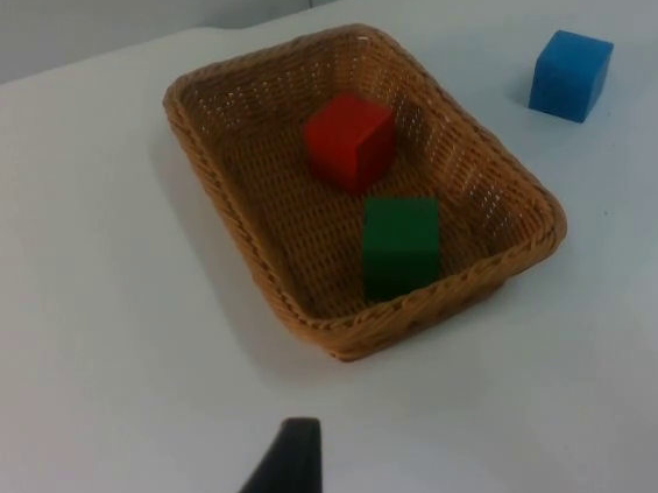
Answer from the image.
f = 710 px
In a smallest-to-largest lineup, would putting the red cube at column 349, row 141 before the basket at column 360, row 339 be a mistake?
no
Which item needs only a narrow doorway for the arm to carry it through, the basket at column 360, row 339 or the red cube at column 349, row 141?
the red cube
